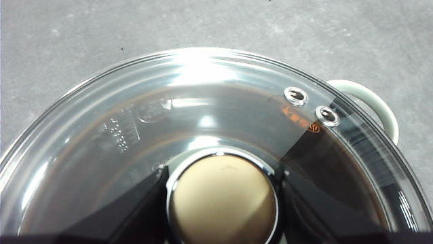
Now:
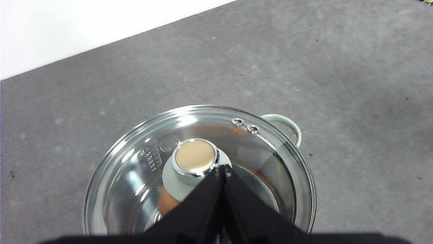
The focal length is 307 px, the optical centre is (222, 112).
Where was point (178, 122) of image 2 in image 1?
[175, 75]
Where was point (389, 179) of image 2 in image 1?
out of view
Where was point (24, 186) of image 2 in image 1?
out of view
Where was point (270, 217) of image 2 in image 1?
on the gripper
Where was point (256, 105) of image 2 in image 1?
[288, 49]
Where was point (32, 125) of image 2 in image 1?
out of view
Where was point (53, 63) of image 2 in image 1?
out of view
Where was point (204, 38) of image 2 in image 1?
out of view
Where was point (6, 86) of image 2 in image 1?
out of view
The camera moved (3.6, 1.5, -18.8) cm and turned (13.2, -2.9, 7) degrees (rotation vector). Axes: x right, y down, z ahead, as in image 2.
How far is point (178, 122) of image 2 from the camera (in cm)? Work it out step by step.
Same point in image 1: (175, 75)
Lens distortion: small
With the camera's turn undone = (175, 75) rotated by (-13.2, 2.9, -7) degrees = (191, 151)
Parallax in y = 151 - 122 = 29 px
Pixels from centre = 151 - 112 = 39 px
Depth = (focal length × move down - pixels from centre × move ahead) / parallax = (307 × 1.5 - 39 × (-18.8)) / 29 = (460.5 - (-733.2)) / 29 = 1193.7 / 29 = 41.2 cm
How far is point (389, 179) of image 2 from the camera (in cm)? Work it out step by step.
Same point in image 1: out of view, so can't triangulate
Estimated depth ≈ 48.1 cm
